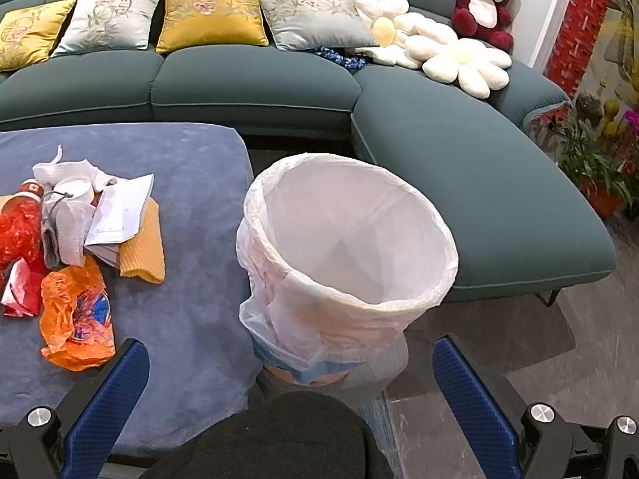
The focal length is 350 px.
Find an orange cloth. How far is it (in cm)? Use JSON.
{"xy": [141, 255], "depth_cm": 36.8}
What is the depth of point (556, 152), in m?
1.657
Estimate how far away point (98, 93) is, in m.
0.941
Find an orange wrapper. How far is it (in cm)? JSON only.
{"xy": [75, 322], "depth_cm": 32.1}
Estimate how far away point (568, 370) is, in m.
0.868
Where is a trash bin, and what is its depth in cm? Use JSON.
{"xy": [345, 253], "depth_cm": 54.8}
